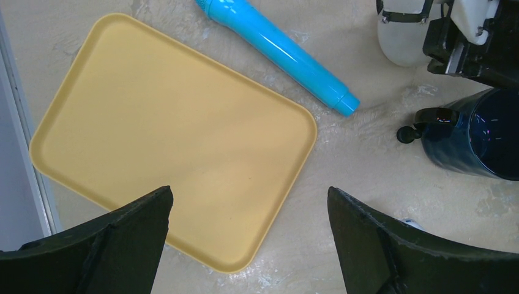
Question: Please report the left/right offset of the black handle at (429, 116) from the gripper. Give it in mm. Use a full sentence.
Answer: Taken left-right from the claw, the black handle at (429, 116) is located 168 millimeters right.

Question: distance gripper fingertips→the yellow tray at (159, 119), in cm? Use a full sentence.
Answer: The yellow tray at (159, 119) is located 22.4 centimeters from the end effector's fingertips.

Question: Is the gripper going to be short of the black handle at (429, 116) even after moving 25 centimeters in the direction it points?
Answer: No.

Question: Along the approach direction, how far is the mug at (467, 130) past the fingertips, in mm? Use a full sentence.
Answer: Measured along the approach axis, the fingertips are short of the mug at (467, 130) by 89 millimeters.

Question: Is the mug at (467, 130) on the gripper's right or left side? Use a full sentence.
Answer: To line up with the mug at (467, 130), the gripper must shift right.

